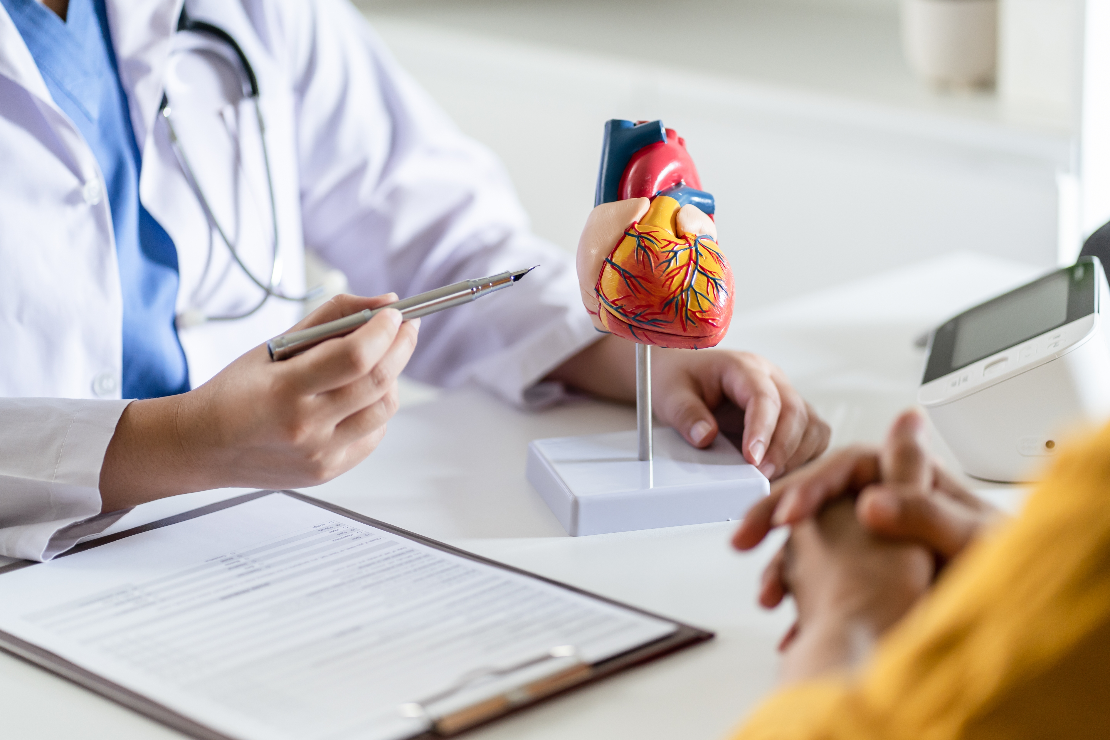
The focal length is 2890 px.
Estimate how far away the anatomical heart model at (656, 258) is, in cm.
146.6
